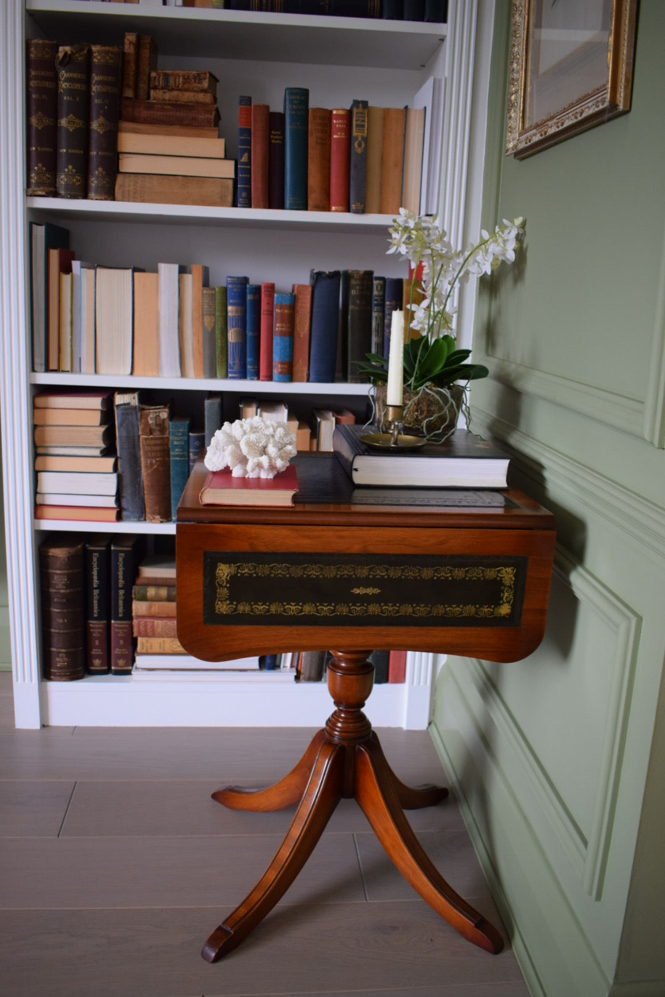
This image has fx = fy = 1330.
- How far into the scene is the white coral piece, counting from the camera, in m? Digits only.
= 1.90
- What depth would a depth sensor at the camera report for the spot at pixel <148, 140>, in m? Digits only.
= 2.36
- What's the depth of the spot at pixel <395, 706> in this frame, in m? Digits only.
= 2.64
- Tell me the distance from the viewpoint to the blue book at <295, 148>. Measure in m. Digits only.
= 2.38
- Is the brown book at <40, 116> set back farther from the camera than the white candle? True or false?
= true
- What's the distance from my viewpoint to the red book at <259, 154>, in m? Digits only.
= 2.39
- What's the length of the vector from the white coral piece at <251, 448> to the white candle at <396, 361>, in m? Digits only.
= 0.24
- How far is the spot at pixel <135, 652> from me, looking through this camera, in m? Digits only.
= 2.61
